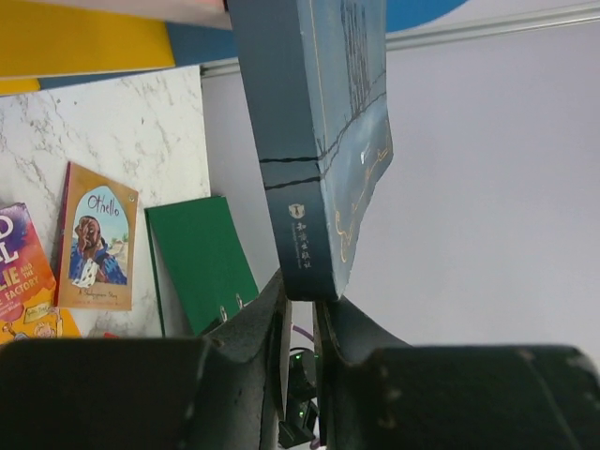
(1) Would you say the spot at (557, 130) lies more than 100 cm from where the camera is?
Solution: No
(2) I want to know how far the spot at (255, 35) is from the spot at (557, 130). Report lengths in cm. Use a full sentence.
Solution: The direct distance between the spot at (255, 35) and the spot at (557, 130) works out to 87.6 cm.
(3) From the spot at (14, 128), how far is the spot at (443, 151), in cm? Use a full sentence.
Solution: Between the spot at (14, 128) and the spot at (443, 151), the distance is 76.0 cm.
(4) Can you tell how far the spot at (443, 151) is from the camera, in cm? Use a full sentence.
Solution: The distance between the lens and the spot at (443, 151) is 81.5 cm.
(5) Camera-to-spot at (255, 35) range, in cm? Use a full sentence.
Solution: The spot at (255, 35) sits 7.7 cm from the camera.
